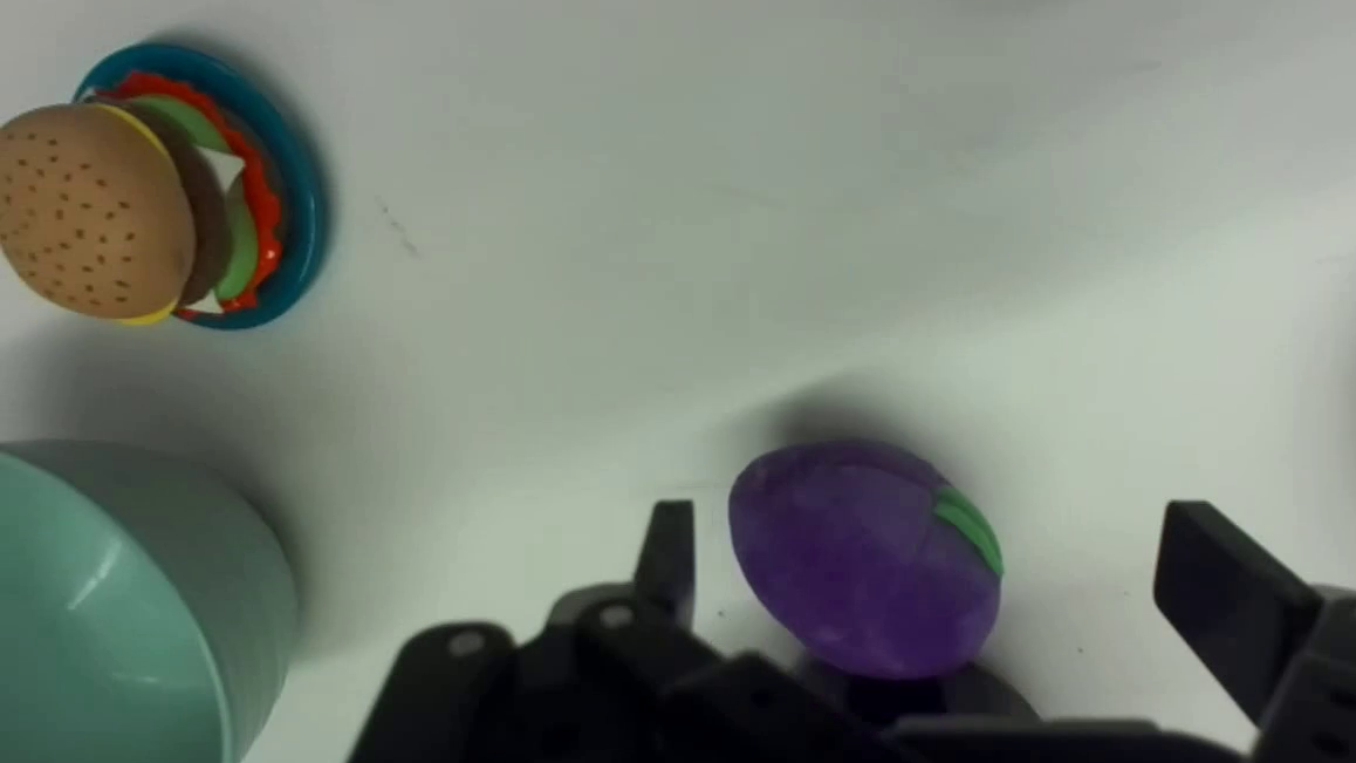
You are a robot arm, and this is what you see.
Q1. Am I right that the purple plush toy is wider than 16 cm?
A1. No

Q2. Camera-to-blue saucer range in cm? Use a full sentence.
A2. The camera is separated from the blue saucer by 28.5 cm.

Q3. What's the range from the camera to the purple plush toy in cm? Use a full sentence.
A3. Relative to the camera, the purple plush toy sits at a depth of 24.8 cm.

